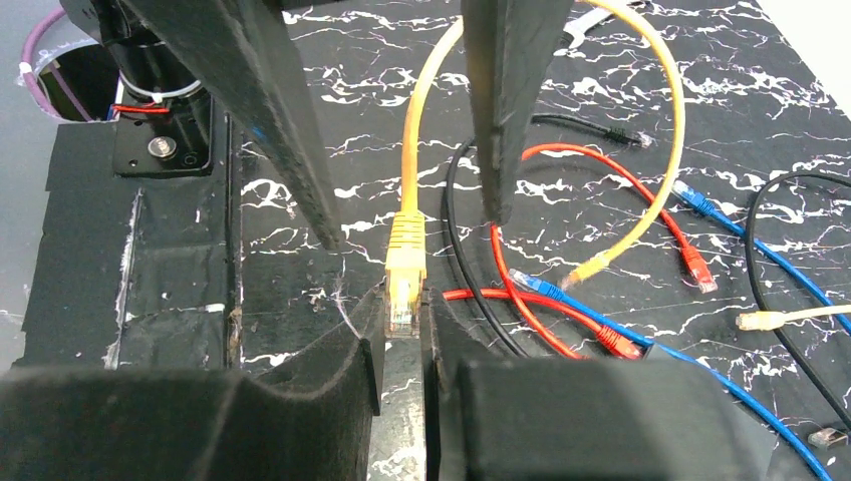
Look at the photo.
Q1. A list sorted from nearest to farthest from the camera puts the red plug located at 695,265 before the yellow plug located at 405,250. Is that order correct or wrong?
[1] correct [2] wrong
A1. [2]

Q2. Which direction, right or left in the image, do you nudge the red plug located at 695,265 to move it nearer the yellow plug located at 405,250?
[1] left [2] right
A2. [1]

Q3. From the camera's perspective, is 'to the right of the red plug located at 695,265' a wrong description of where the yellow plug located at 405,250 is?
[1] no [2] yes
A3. [2]

